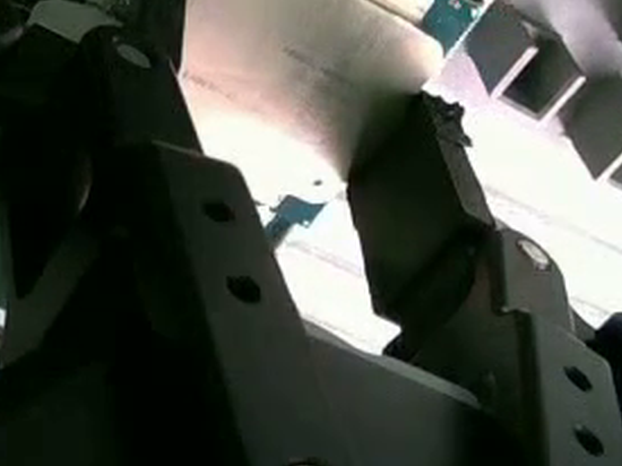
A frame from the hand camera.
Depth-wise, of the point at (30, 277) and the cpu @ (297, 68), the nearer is the point at (30, 277).
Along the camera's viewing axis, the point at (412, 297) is 0.14 m out.
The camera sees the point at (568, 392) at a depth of 0.09 m.
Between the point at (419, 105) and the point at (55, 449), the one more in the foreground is the point at (55, 449).
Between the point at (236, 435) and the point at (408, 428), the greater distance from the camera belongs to the point at (408, 428).
